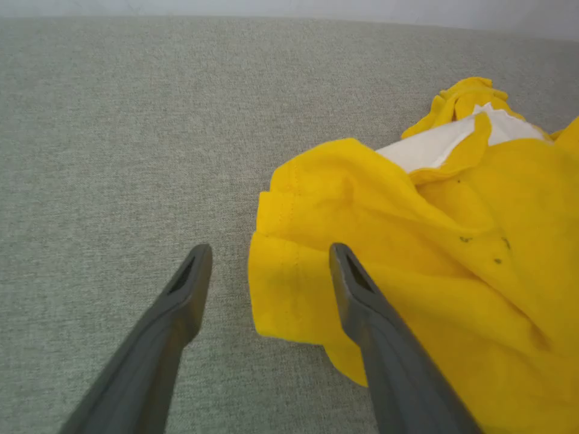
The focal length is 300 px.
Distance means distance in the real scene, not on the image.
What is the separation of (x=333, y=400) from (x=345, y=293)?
0.268 ft

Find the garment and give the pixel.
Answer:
(471, 241)

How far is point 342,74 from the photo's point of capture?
242mm

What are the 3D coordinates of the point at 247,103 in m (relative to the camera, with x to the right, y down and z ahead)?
(-0.030, -0.080, 0.210)

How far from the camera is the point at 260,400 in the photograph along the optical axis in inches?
5.20

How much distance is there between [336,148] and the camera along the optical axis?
5.34 inches

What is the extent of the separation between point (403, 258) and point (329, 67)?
0.185m

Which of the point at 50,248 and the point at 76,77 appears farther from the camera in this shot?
the point at 76,77

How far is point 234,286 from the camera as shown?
0.488ft

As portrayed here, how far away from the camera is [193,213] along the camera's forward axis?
0.163 meters

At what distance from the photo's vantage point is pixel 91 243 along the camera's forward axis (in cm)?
14.9

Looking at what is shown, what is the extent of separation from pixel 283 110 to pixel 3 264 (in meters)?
0.181

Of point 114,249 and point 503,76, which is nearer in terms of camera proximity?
point 114,249

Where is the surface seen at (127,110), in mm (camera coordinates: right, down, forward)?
(-107, -70, 194)

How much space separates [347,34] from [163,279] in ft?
0.910

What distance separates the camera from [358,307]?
0.078m

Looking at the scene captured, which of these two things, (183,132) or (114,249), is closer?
(114,249)

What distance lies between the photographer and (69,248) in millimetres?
147
